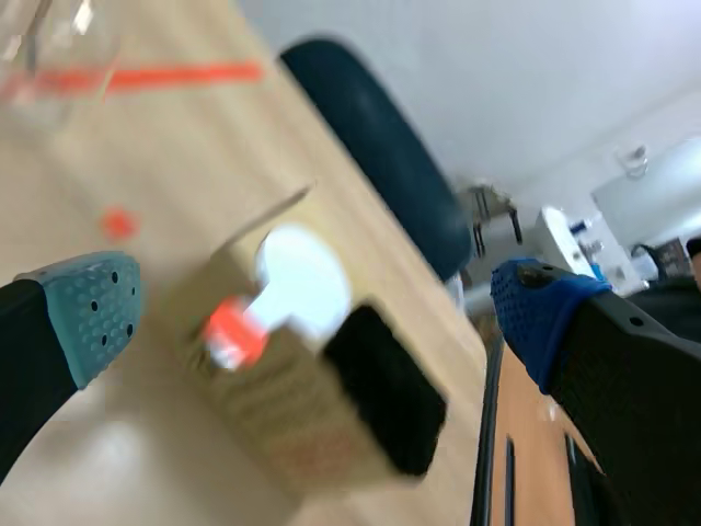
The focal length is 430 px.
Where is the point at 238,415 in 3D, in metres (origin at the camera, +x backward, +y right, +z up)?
(-0.294, -0.082, -0.107)

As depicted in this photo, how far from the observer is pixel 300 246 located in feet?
0.86

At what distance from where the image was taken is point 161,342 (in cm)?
27.6

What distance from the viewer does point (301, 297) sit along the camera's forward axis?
245 millimetres

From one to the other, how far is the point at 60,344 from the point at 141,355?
0.20 meters

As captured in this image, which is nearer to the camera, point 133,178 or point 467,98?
point 133,178

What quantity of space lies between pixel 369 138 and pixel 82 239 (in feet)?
1.53

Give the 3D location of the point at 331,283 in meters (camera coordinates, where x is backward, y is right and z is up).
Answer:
(-0.270, -0.016, -0.014)

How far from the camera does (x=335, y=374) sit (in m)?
0.25

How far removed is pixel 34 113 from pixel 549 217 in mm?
2407

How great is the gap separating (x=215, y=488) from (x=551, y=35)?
1.89 meters

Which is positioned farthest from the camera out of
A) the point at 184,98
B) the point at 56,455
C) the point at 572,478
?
the point at 572,478

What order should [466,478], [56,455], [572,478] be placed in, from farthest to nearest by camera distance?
1. [572,478]
2. [466,478]
3. [56,455]

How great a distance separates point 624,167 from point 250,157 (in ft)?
8.54

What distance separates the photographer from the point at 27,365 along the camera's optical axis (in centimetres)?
7.6

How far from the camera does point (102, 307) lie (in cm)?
9.3

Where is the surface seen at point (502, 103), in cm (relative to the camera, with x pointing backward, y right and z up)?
(-194.8, 66.4, 71.7)

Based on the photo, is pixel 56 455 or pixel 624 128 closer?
pixel 56 455

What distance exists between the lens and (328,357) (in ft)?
0.80

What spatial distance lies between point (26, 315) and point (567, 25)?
6.436 ft

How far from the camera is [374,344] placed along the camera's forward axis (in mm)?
259

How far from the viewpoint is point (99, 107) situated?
313 millimetres

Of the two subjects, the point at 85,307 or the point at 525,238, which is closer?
the point at 85,307
